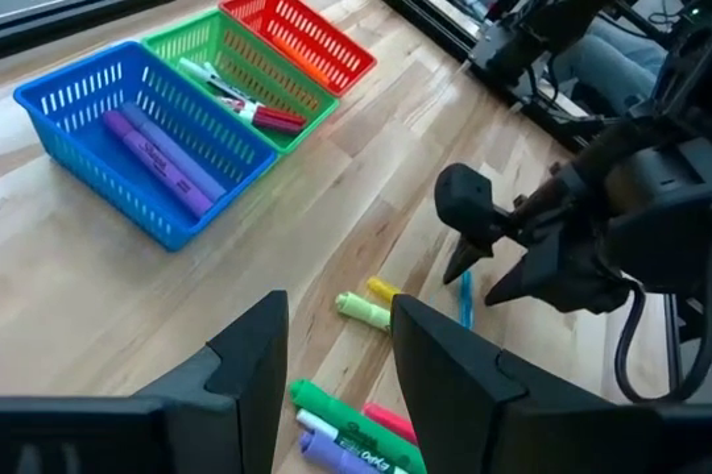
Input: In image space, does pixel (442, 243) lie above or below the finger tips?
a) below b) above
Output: b) above
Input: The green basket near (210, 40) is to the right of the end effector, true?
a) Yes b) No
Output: b) No
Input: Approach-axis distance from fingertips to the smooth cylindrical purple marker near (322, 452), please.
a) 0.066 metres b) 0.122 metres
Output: b) 0.122 metres
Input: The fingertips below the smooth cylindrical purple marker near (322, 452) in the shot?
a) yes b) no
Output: b) no
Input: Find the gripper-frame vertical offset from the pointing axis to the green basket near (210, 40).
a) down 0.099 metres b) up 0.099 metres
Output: b) up 0.099 metres
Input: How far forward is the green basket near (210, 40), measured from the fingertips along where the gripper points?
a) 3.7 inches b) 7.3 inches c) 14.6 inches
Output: c) 14.6 inches
